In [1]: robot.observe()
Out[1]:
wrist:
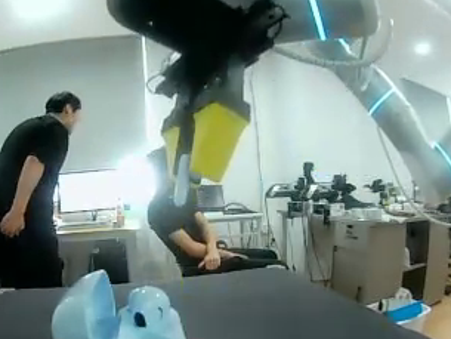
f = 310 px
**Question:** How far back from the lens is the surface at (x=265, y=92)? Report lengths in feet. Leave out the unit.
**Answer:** 10.3

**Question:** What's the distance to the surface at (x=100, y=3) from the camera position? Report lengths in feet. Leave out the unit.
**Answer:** 7.1

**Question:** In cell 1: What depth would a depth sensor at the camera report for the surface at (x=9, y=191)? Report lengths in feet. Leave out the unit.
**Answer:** 3.1

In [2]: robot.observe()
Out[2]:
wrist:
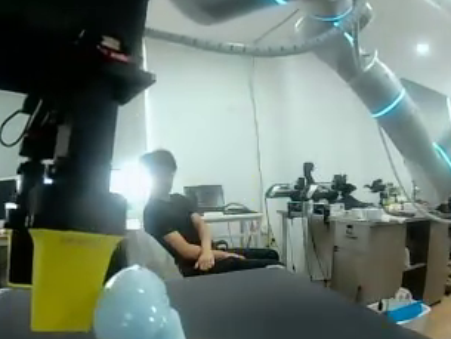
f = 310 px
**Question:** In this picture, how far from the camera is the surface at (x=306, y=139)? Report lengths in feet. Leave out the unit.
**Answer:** 10.5

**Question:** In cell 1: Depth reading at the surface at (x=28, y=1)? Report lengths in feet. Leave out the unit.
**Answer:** 6.0

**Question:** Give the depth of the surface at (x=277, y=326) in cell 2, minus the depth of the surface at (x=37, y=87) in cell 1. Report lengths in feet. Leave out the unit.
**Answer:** -6.7

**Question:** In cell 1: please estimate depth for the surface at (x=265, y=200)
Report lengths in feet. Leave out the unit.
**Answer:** 9.6

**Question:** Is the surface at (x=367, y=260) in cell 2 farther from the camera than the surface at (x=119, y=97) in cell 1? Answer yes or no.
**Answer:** No.

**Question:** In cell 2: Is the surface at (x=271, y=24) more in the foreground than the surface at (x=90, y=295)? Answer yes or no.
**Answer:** No.

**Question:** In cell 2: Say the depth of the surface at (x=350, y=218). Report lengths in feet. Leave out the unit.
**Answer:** 6.0

